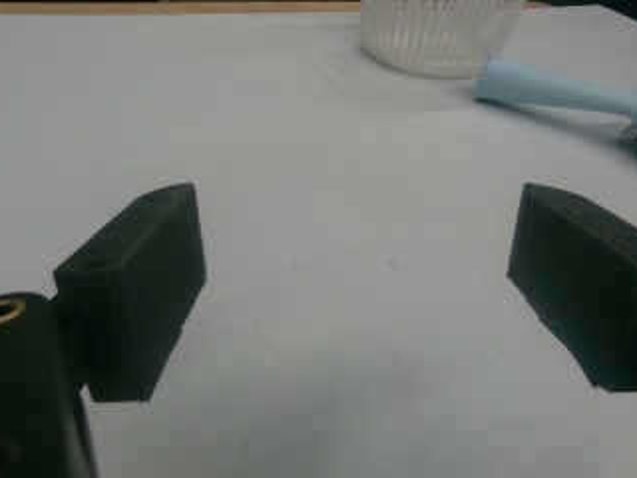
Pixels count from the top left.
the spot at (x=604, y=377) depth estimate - 8 cm
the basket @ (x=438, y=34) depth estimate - 31 cm
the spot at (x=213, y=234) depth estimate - 18 cm
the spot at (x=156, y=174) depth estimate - 21 cm
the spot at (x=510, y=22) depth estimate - 33 cm
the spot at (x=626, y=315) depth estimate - 7 cm
